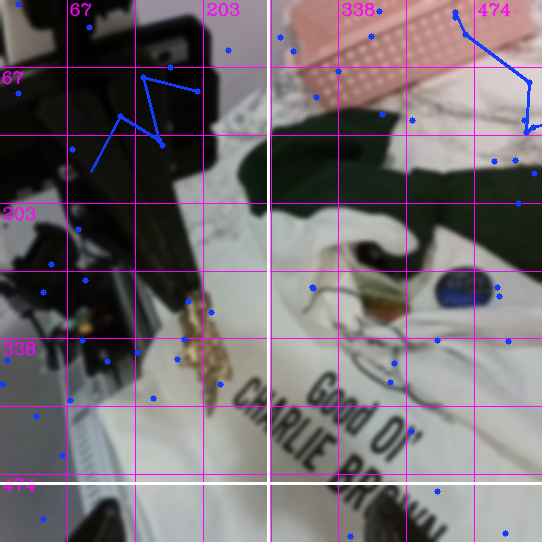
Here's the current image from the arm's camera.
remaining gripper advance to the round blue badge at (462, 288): 24.6 cm
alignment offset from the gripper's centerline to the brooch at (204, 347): left 1.1 cm; up 0.2 cm
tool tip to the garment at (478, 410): 24.9 cm
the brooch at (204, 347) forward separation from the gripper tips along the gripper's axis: 6.0 cm
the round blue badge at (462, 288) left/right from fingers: right 16.5 cm
